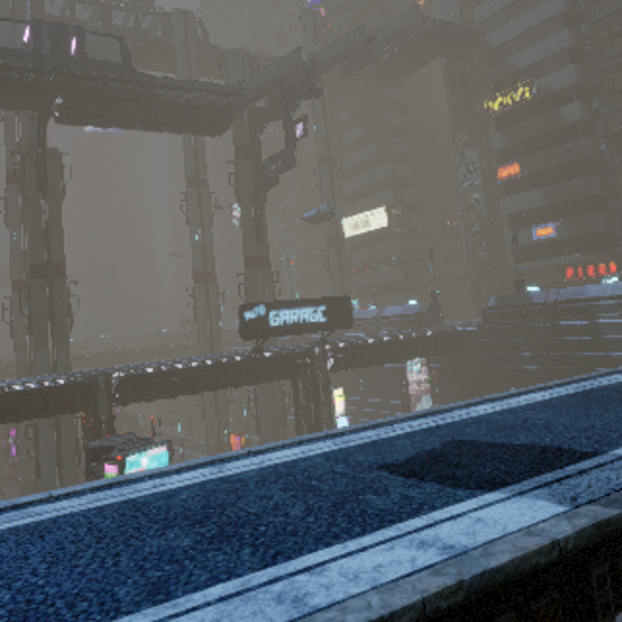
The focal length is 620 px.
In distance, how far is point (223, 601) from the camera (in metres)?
4.06

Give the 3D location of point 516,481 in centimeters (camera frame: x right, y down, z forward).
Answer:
(191, 155, 596)

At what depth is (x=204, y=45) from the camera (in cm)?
6126

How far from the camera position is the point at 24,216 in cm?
5018

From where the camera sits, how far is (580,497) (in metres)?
5.40

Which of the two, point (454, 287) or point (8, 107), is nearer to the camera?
point (8, 107)

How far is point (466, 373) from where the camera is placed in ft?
155

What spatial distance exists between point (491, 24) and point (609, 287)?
29.5 meters

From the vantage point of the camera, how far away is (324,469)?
7.14 metres

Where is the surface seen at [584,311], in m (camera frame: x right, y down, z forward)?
(17.06, -0.16, 38.86)

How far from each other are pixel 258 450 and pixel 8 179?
49.4 meters

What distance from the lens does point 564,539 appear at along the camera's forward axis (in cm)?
449

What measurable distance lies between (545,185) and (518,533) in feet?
169

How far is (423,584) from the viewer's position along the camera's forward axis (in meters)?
3.97

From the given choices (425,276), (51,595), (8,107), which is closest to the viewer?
(51,595)

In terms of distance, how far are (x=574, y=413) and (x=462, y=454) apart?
8.57ft

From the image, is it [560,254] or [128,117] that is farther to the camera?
[560,254]

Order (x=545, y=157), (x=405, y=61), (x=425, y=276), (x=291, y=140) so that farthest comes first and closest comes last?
1. (x=425, y=276)
2. (x=405, y=61)
3. (x=545, y=157)
4. (x=291, y=140)

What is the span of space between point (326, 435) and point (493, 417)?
244 centimetres

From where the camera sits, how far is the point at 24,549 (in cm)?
547

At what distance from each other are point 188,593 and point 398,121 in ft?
236

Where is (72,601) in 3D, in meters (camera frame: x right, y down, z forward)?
(-1.57, 1.89, 4.30)
